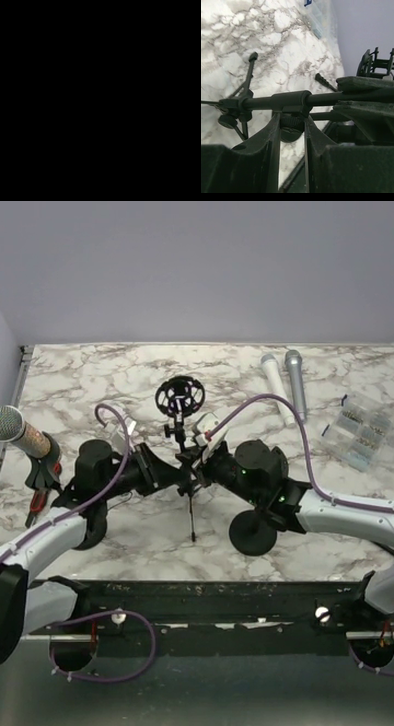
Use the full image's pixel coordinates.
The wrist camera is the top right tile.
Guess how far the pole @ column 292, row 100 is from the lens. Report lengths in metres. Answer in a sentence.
In this image, the depth of the pole @ column 292, row 100 is roughly 0.136 metres.
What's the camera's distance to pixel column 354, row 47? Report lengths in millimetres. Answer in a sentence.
Pixel column 354, row 47 has a depth from the camera of 720 millimetres.
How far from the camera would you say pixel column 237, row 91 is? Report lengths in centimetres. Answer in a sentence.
Looking through the camera, pixel column 237, row 91 is about 25.6 centimetres away.
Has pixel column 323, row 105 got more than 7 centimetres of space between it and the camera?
Yes
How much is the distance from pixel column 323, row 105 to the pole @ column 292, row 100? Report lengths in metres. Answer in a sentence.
The distance separating pixel column 323, row 105 and the pole @ column 292, row 100 is roughly 0.028 metres.
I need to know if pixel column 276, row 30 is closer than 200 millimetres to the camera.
No
